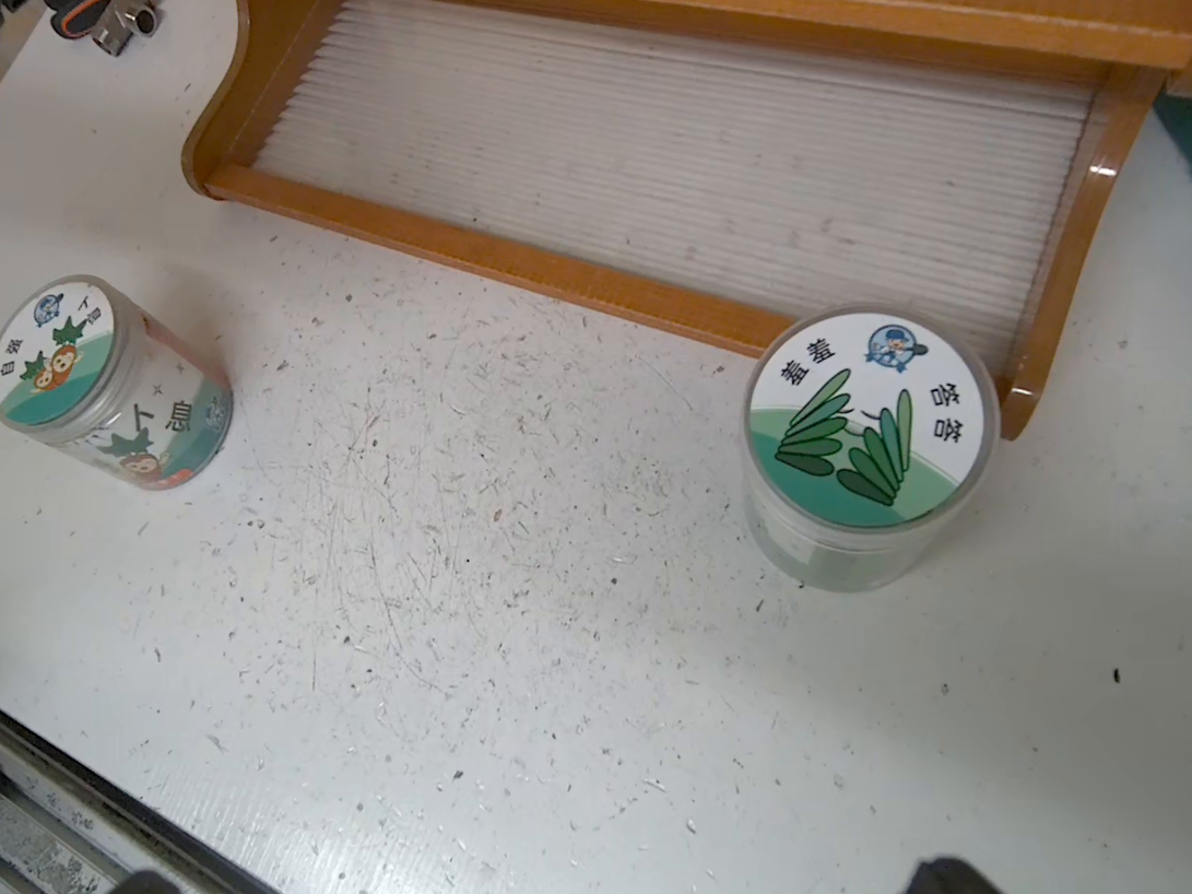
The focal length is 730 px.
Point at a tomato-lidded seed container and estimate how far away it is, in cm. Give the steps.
Pixel: (102, 386)
Edges: (76, 457), (146, 315)
Size in pixels = sqrt((146 - 76)^2 + (457 - 315)^2) = 158 px
Physical size: about 7.8 cm
Depth = focal length * physical size / size in pixels = 730 * 7.8 / 158 = 36.0 cm
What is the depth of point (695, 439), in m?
0.361
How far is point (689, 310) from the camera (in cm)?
37.7
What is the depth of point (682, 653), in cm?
33.2
